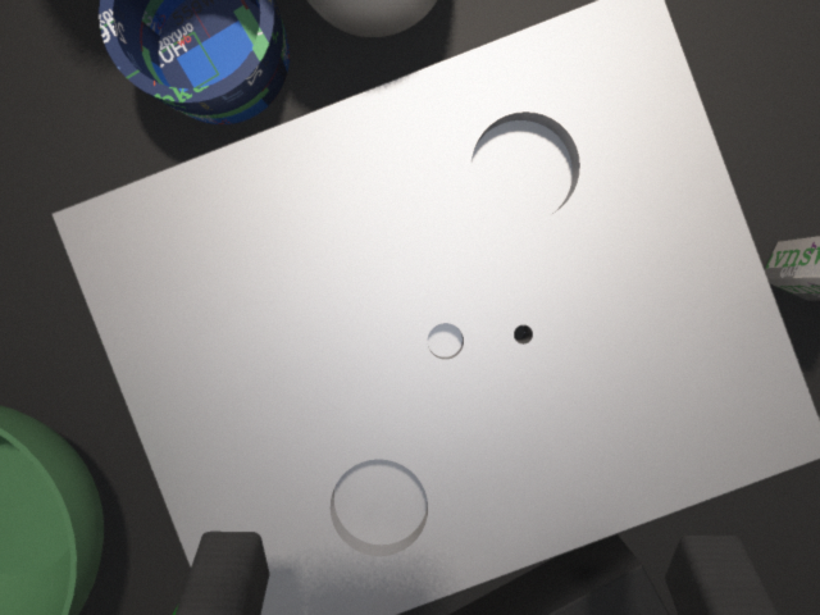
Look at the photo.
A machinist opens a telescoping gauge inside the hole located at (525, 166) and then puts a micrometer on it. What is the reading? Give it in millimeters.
33 mm
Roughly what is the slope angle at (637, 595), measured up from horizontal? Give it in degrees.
0 degrees
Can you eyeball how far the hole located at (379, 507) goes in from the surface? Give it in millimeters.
8 mm
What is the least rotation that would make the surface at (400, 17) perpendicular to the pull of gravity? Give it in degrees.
83 degrees
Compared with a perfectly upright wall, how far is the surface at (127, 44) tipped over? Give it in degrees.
3 degrees
